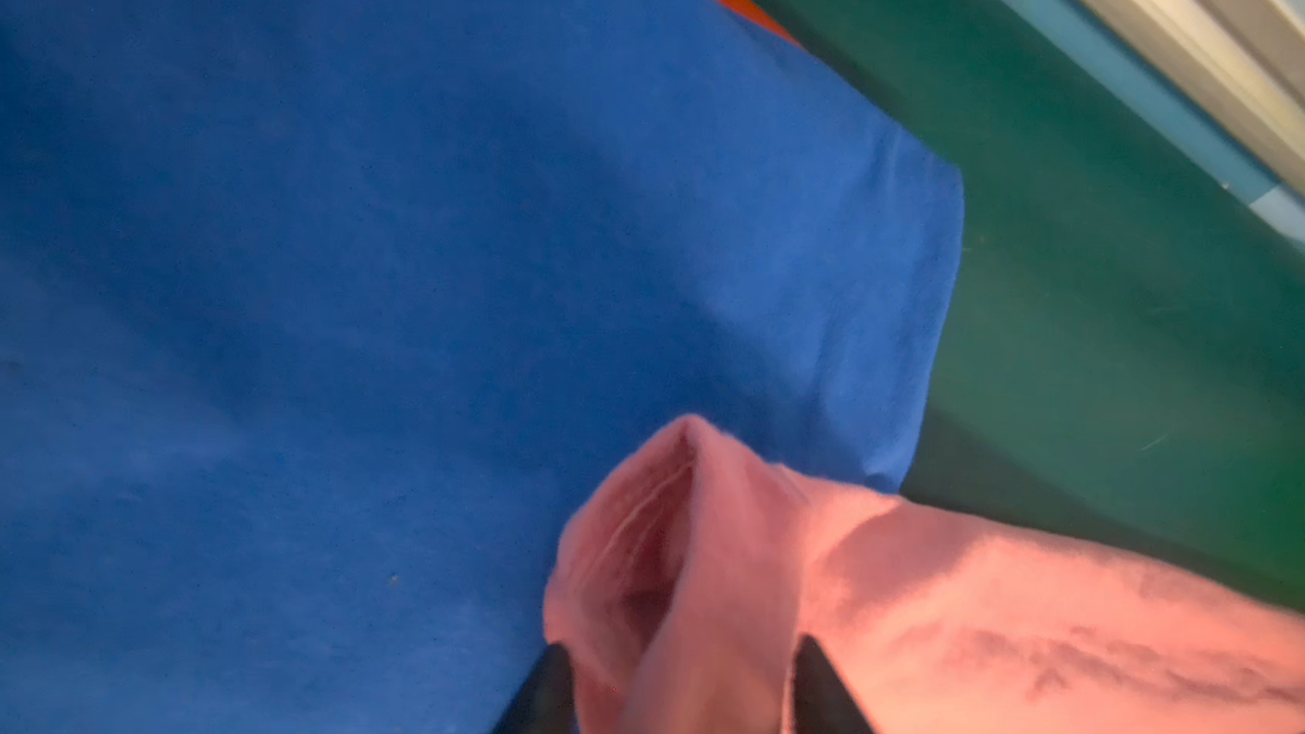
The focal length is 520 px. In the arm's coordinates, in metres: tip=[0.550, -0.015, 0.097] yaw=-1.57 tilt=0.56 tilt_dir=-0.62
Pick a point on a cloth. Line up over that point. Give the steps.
Cloth: at (1022, 651)
Going straight down, the gripper lands at: (622, 545)
Offset right in the picture ~ 0.164 m
Offset up in the picture ~ -0.067 m
Picture right, in the arm's axes = (cos(yaw), sin(yaw)) = (cos(-1.57), sin(-1.57)) = (0.001, -1.000)
Picture up, in the arm's axes = (-sin(yaw), cos(yaw)) = (1.000, 0.001)
Move = offset right * picture right + offset up * picture up = 0.164 * (0.001, -1.000) + (-0.067) * (1.000, 0.001) = (-0.067, -0.164) m
New position = tip + move = (0.550, -0.015) + (-0.067, -0.164) = (0.483, -0.179) m
Length of the move = sqrt((-0.067)**2 + (-0.164)**2) = 0.177 m
Already lined up (within 0.02 m)? 0.177 >= 0.02, so no
